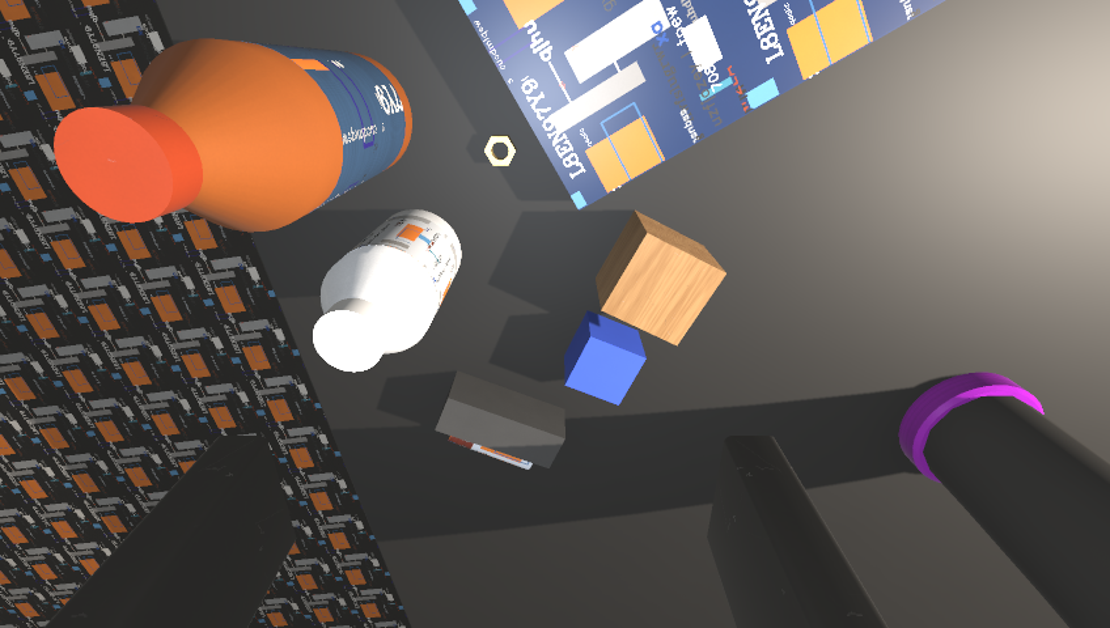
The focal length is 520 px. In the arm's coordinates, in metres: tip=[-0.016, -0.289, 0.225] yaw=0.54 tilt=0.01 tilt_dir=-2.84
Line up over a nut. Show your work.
Nut: pixel (491, 153)
Spot straight below the gripper: (540, 199)
Offset right in the image ≈ -0.027 m
Offset up in the image ≈ 0.028 m
Image right, in the arm's axes = (cos(yaw), sin(yaw)) = (cos(0.54), sin(0.54)) = (0.858, 0.514)
Image up, in the arm's axes = (-sin(yaw), cos(yaw)) = (-0.514, 0.858)
Move = offset right × image right + offset up × image up = -0.027 × (0.858, 0.514) + 0.028 × (-0.514, 0.858) = (-0.038, 0.010) m
Target = tip + move = (-0.016, -0.289) + (-0.038, 0.010) = (-0.054, -0.279) m
Length of the move = √((-0.038)² + 0.010²) = 0.039 m
Already lined up (within 0.02 m)? 0.039 ≥ 0.02, so no
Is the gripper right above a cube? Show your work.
Cube: pixel (657, 279)
Spot straight below the gripper: (540, 199)
Offset right in the image ≈ 0.067 m
Offset up in the image ≈ -0.033 m
Image right, in the arm's axes = (cos(yaw), sin(yaw)) = (cos(0.54), sin(0.54)) = (0.858, 0.514)
Image up, in the arm's axes = (-sin(yaw), cos(yaw)) = (-0.514, 0.858)
Move = offset right × image right + offset up × image up = 0.067 × (0.858, 0.514) + (-0.033) × (-0.514, 0.858) = (0.074, 0.006) m
Target = tip + move = (-0.016, -0.289) + (0.074, 0.006) = (0.058, -0.283) m
Length of the move = √(0.074² + 0.006²) = 0.074 m
Lined up (within 0.02 m)? 0.074 ≥ 0.02, so no
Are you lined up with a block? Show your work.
Block: pixel (503, 420)
Spot straight below the gripper: (540, 199)
Offset right in the image ≈ -0.026 m
Offset up in the image ≈ -0.142 m
Image right, in the arm's axes = (cos(yaw), sin(yaw)) = (cos(0.54), sin(0.54)) = (0.858, 0.514)
Image up, in the arm's axes = (-sin(yaw), cos(yaw)) = (-0.514, 0.858)
Move = offset right × image right + offset up × image up = -0.026 × (0.858, 0.514) + (-0.142) × (-0.514, 0.858) = (0.051, -0.135) m
Target = tip + move = (-0.016, -0.289) + (0.051, -0.135) = (0.035, -0.424) m
Length of the move = √(0.051² + (-0.135)²) = 0.144 m
Lined up (within 0.02 m)? 0.144 ≥ 0.02, so no
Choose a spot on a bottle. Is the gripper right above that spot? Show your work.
Bottle: pixel (386, 291)
Spot straight below the gripper: (540, 199)
Offset right in the image ≈ -0.067 m
Offset up in the image ≈ -0.020 m
Image right, in the arm's axes = (cos(yaw), sin(yaw)) = (cos(0.54), sin(0.54)) = (0.858, 0.514)
Image up, in the arm's axes = (-sin(yaw), cos(yaw)) = (-0.514, 0.858)
Move = offset right × image right + offset up × image up = -0.067 × (0.858, 0.514) + (-0.020) × (-0.514, 0.858) = (-0.047, -0.052) m
Target = tip + move = (-0.016, -0.289) + (-0.047, -0.052) = (-0.063, -0.341) m
Length of the move = √((-0.047)² + (-0.052)²) = 0.070 m
Lined up (within 0.02 m)? 0.070 ≥ 0.02, so no
